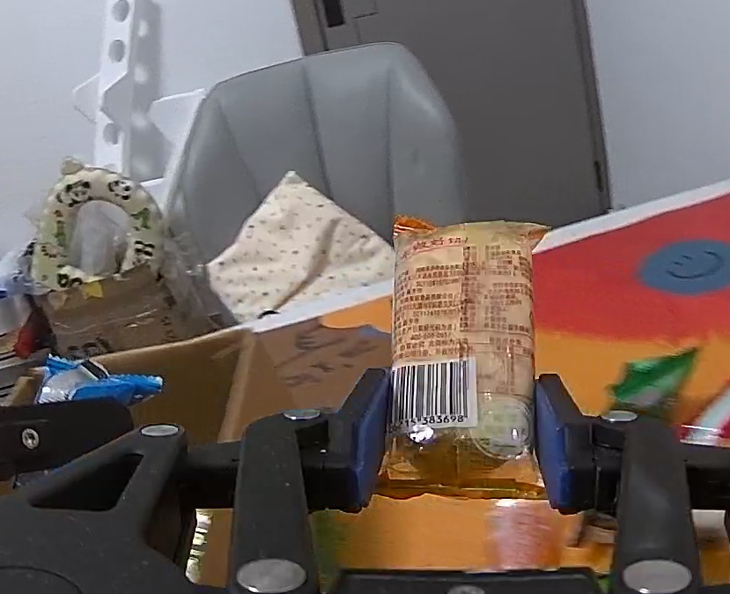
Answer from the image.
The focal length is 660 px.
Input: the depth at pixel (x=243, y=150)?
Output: 109 cm
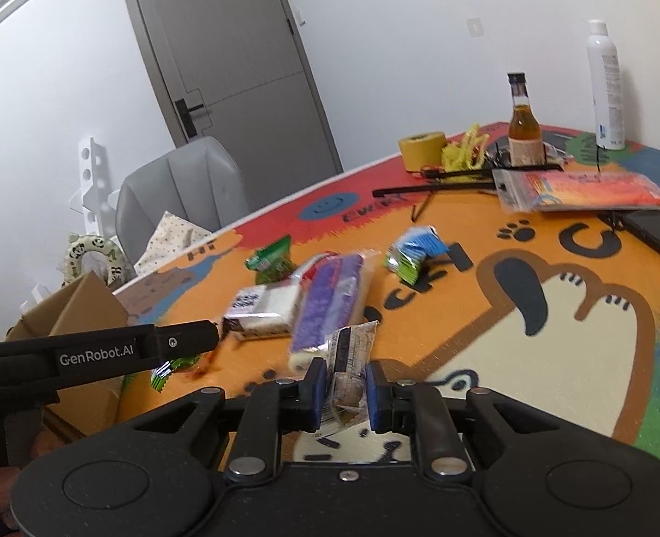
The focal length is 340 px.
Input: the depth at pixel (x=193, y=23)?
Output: 146 cm
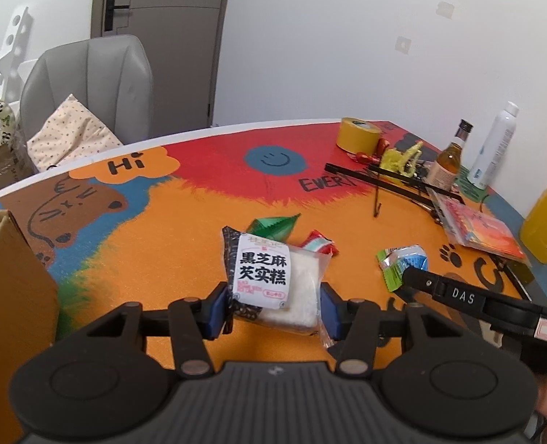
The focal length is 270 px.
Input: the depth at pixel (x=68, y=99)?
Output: 60 cm
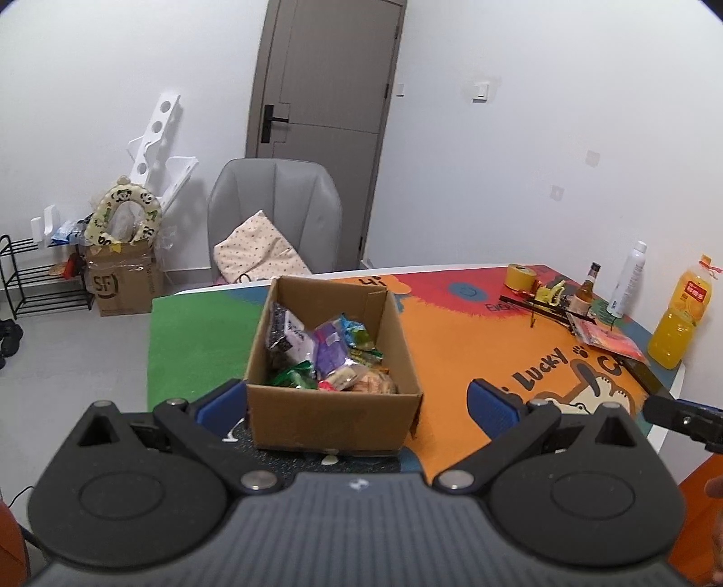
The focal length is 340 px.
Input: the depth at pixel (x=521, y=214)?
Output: 119 cm
